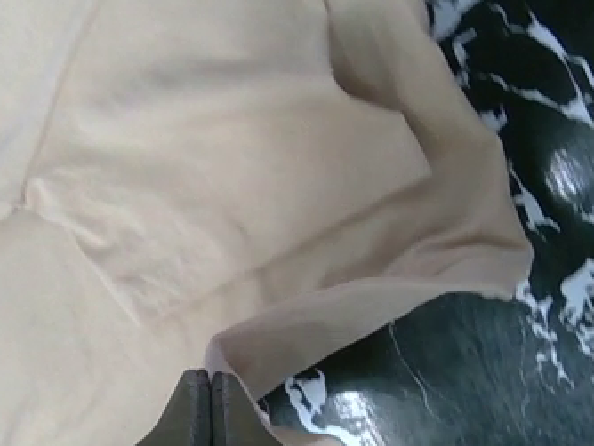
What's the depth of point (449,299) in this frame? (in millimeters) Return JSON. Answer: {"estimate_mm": 327}
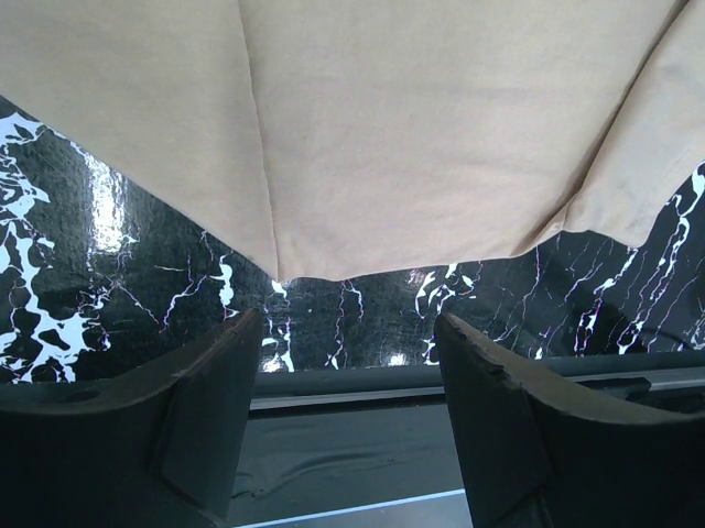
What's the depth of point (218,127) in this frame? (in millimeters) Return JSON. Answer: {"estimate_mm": 224}
